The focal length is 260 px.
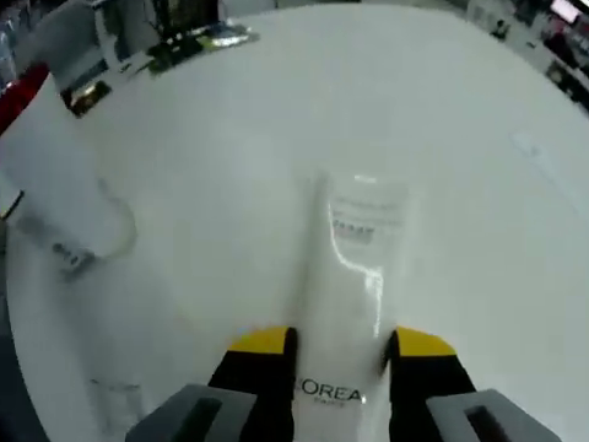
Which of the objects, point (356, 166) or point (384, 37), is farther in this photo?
point (384, 37)

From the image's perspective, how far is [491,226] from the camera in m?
0.167

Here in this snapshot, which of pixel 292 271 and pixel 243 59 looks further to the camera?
pixel 243 59

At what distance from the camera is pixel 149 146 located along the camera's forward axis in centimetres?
20.0

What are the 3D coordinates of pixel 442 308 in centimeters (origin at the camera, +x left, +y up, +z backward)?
(-9.0, -5.7, -13.8)

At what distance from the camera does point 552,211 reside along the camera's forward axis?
17.5 cm

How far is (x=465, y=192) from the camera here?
0.182 meters

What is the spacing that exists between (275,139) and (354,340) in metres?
0.159

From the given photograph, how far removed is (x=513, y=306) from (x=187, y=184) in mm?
258

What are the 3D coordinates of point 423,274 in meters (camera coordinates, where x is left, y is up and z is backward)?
(-0.081, -0.035, -0.150)

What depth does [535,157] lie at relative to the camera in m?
0.214

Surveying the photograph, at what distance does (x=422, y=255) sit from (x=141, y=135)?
0.258 metres

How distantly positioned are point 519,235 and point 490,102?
0.222 m

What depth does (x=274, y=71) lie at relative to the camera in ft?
0.831

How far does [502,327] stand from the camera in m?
0.127

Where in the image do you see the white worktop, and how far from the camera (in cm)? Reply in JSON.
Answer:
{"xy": [527, 186], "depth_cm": 19.0}

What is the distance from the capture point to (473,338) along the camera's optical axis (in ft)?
0.414
